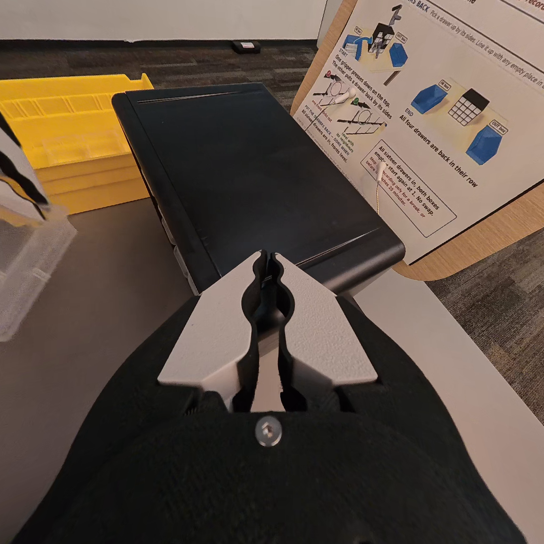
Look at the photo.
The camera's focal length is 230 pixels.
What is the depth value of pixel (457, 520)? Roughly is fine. 4 cm
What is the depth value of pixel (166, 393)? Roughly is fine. 6 cm
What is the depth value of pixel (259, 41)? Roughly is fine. 251 cm
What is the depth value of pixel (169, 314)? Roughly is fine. 34 cm
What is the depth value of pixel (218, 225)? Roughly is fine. 16 cm
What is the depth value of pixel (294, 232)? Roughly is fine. 17 cm
